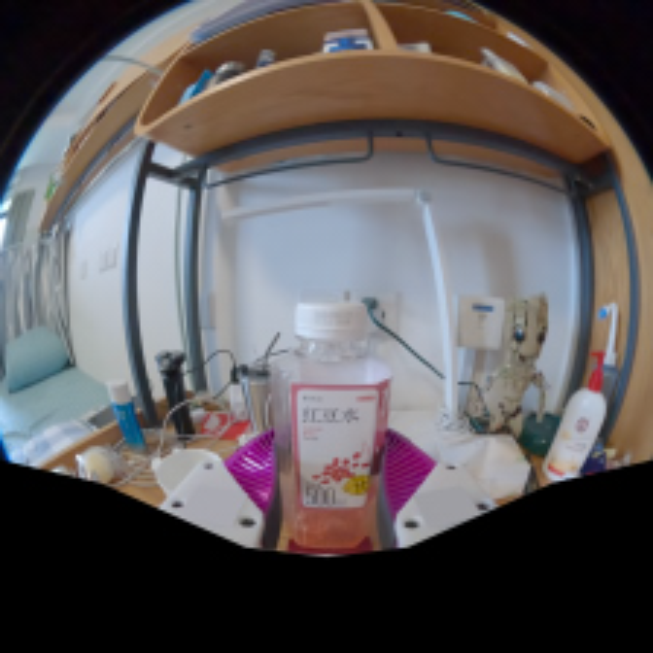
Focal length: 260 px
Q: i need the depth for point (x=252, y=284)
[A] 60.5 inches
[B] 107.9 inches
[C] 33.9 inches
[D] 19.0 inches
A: [D] 19.0 inches
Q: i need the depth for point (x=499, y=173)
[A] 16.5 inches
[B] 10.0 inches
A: [B] 10.0 inches
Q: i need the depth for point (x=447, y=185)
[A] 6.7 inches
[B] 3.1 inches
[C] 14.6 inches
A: [C] 14.6 inches
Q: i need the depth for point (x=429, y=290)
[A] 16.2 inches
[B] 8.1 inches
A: [A] 16.2 inches
